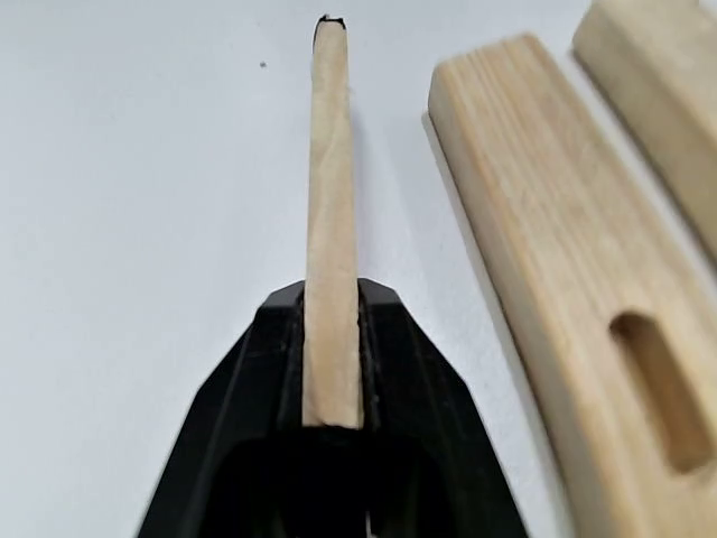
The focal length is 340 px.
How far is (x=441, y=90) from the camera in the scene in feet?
0.440

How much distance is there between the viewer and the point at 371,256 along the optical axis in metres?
0.120

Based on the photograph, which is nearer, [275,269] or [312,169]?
[312,169]

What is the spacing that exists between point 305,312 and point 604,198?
0.309 feet

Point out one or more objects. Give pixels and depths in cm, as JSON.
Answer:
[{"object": "pale crossbar", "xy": [331, 214], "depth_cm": 7.9}]

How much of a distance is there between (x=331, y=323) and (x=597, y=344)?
0.065 meters

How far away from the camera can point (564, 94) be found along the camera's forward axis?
12.3cm

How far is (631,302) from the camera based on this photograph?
3.36 inches

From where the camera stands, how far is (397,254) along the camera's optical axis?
0.391ft

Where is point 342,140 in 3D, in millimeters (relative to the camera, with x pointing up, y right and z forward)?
(38, -4, 91)

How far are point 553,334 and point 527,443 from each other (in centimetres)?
3.1

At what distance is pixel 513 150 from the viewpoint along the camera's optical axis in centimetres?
11.2

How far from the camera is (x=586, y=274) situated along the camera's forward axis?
0.089m

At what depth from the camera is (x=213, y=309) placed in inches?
4.64

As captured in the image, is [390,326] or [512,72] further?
[512,72]

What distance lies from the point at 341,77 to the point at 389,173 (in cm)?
4.3

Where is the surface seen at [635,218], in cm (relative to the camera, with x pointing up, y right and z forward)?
(1.9, 7.9, 9.6)

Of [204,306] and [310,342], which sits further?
[204,306]
